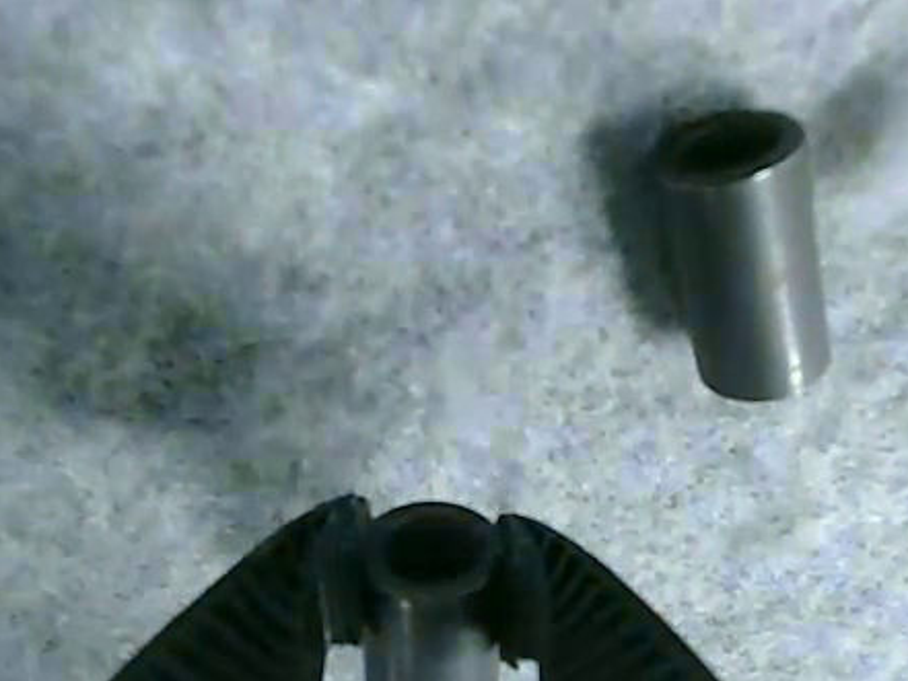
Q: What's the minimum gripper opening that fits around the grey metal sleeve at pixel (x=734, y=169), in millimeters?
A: 17 mm wide.
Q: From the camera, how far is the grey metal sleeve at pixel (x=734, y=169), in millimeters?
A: 108 mm.
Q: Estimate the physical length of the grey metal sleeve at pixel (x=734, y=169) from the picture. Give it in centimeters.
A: Looks like 3.7 cm.
